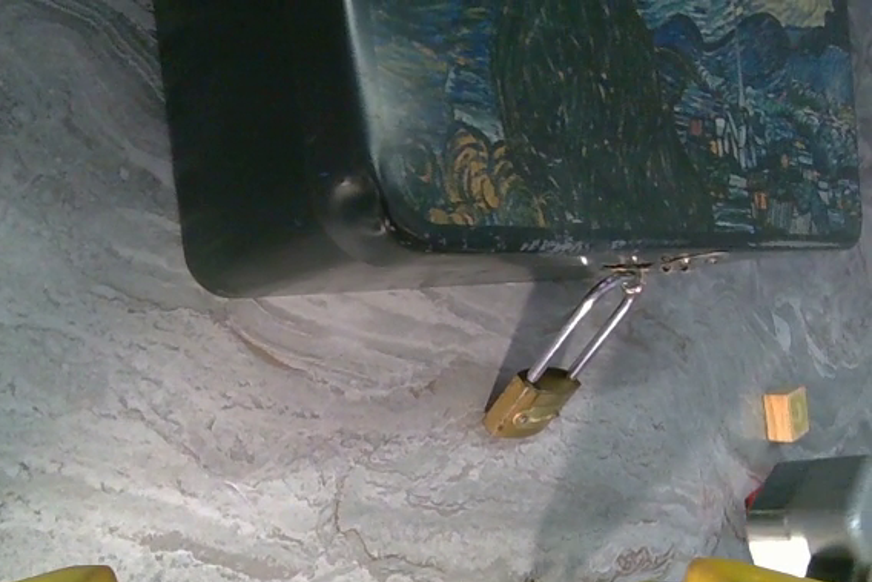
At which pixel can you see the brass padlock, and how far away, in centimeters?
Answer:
x=531, y=403, 21.0 cm
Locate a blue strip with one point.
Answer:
not in the image
